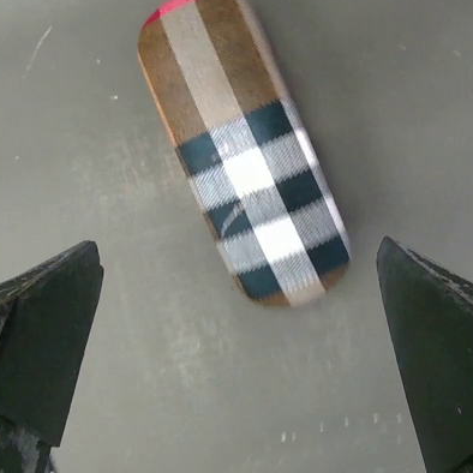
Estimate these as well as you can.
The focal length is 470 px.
Advance the TCP 6cm along its approach direction: would it remain short of the plaid case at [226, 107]? yep
Could you tell me how far to the left or right the plaid case is from the fingers in centimeters? left by 0.8
